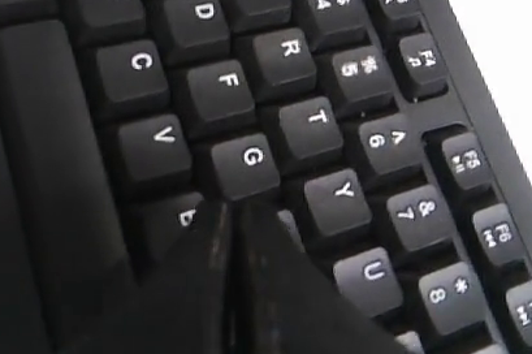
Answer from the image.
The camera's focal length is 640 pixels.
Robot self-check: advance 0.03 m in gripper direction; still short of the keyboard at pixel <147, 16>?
Yep.
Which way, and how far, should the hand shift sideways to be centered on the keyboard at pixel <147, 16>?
I'd say 0.021 m left.
